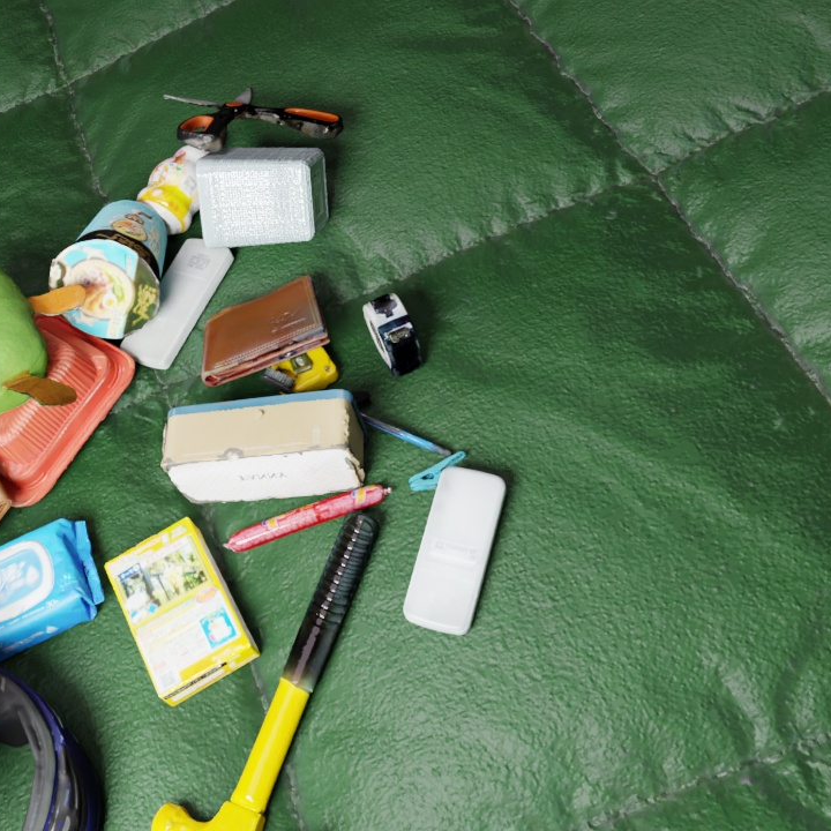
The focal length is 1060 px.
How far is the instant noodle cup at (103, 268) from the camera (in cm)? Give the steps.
Edges: (111, 202), (111, 340)
Physical size ~ 13.9 cm
Size in the image = 340 - 202 = 138 px
Distance from the camera = focal length * physical size / size in the image = 1060 * 13.9 / 138 = 106.8 cm
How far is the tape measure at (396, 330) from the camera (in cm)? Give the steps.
Edges: (378, 297), (409, 373)
Physical size ~ 7.4 cm
Size in the image = sqrt((409 - 378)**2 + (373 - 297)**2) = 82 px
Distance from the camera = focal length * physical size / size in the image = 1060 * 7.4 / 82 = 95.7 cm
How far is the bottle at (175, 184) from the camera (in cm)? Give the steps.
Edges: (205, 151), (162, 219)
Physical size ~ 8.6 cm
Size in the image = sqrt((205 - 162)**2 + (219 - 151)**2) = 80 px
Distance from the camera = focal length * physical size / size in the image = 1060 * 8.6 / 80 = 114.0 cm
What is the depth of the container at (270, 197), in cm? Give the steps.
Edges: (198, 195), (328, 195)
Physical size ~ 13.0 cm
Size in the image = 328 - 198 = 130 px
Distance from the camera = focal length * physical size / size in the image = 1060 * 13.0 / 130 = 106.0 cm
